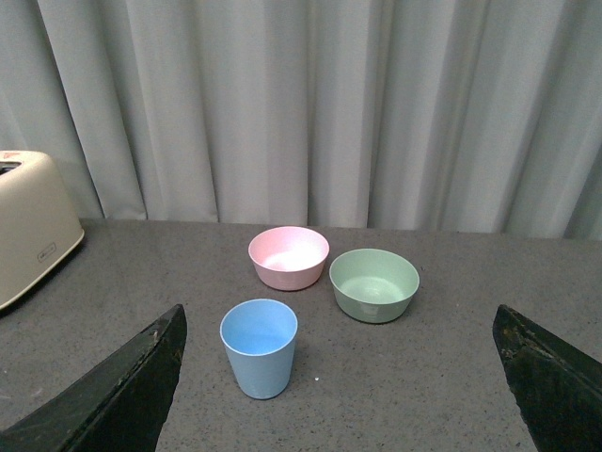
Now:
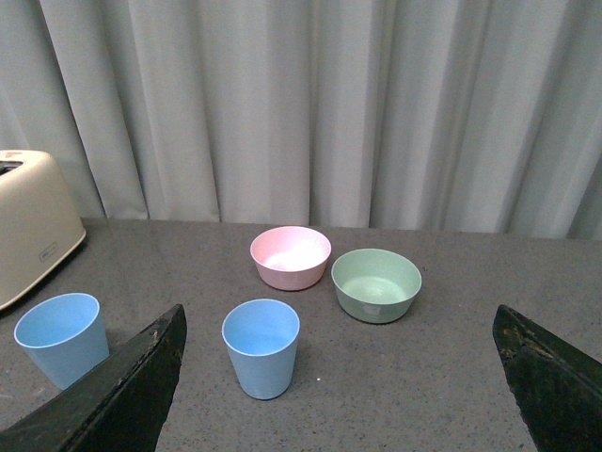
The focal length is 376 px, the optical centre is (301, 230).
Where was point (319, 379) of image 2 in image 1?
[317, 378]
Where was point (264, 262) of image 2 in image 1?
[262, 262]
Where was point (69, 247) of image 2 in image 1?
[67, 247]
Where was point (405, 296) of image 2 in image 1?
[403, 295]
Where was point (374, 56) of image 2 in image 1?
[372, 56]
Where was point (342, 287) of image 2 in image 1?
[340, 287]
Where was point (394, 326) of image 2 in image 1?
[392, 325]
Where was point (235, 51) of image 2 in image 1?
[233, 52]
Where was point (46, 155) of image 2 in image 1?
[44, 156]
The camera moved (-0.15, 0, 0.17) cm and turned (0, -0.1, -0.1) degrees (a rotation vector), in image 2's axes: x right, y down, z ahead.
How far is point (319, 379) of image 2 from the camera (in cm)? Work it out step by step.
Same point in image 1: (317, 378)
Lens distortion: small
Corrected for the turn = (317, 378) rotated by (0, 0.1, 0.1) degrees = (317, 378)
Disparity in x = 317 - 319 = -2 px, too small to triangulate
Depth ~ 41.2 cm
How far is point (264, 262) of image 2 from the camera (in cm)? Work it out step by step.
Same point in image 1: (262, 262)
Lens distortion: small
Corrected for the turn = (262, 262) rotated by (0, 0.1, 0.1) degrees = (263, 262)
Disparity in x = 263 - 264 = -1 px, too small to triangulate
Depth ~ 58.7 cm
